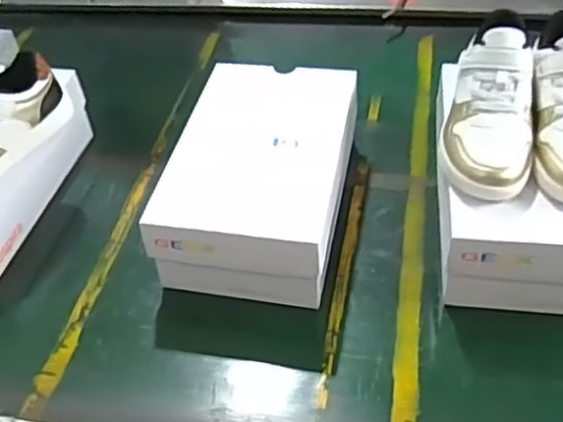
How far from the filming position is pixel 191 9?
4.076ft

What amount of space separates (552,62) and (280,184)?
31.1cm

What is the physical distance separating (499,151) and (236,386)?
1.151 ft

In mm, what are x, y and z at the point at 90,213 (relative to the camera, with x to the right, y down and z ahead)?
(-263, 3, 911)

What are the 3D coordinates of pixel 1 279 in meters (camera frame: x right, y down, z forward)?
(-0.336, 0.082, 0.791)

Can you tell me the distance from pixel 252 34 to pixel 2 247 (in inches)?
22.92

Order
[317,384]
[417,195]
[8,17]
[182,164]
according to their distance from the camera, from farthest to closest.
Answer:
[8,17] > [417,195] > [182,164] > [317,384]

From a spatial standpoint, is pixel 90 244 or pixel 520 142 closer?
pixel 520 142

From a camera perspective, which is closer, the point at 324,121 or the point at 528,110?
the point at 528,110

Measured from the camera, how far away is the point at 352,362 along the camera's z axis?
2.229 feet

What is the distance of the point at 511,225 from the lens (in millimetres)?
651

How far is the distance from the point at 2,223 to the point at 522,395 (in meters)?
0.593

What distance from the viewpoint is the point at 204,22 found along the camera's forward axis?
4.153 ft

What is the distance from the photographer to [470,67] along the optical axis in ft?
2.366

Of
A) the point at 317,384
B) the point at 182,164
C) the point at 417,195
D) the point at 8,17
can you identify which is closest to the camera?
the point at 317,384

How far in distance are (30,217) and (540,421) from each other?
2.042 ft

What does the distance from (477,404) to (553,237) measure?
0.570 ft

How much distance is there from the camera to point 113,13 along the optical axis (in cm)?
125.4

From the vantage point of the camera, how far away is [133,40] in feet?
4.177

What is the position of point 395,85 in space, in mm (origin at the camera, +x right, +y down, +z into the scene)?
(174, -193, 1026)

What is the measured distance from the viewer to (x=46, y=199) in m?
0.871

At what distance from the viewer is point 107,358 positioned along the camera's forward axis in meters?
0.699

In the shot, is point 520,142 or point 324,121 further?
point 324,121
